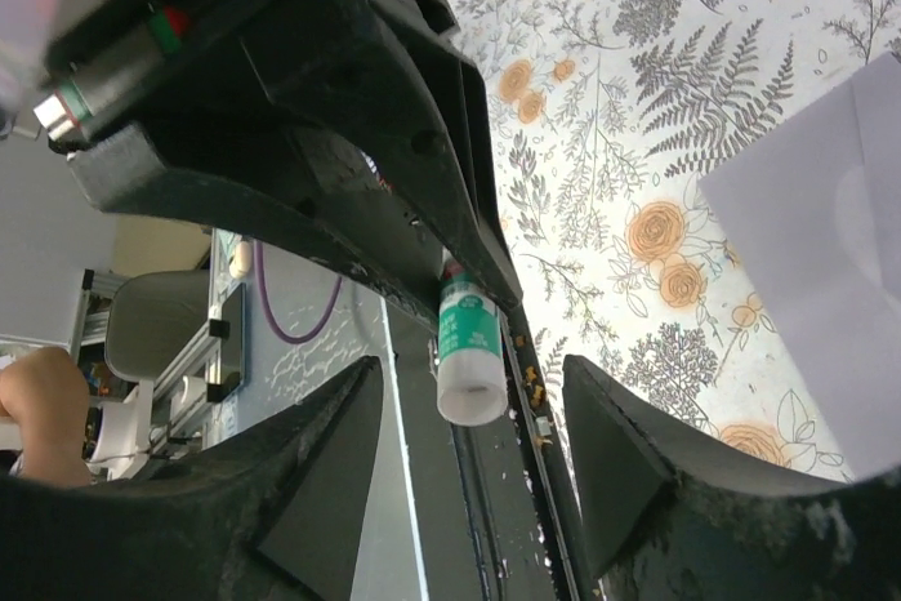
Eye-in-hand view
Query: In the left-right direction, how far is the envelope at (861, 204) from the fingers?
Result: Right: 19 cm.
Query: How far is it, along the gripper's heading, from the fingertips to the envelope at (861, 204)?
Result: Roughly 13 cm.
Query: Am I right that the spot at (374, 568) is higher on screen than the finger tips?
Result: No.
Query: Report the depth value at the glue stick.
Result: Roughly 15 cm.
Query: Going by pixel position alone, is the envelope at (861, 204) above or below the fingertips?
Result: Above.
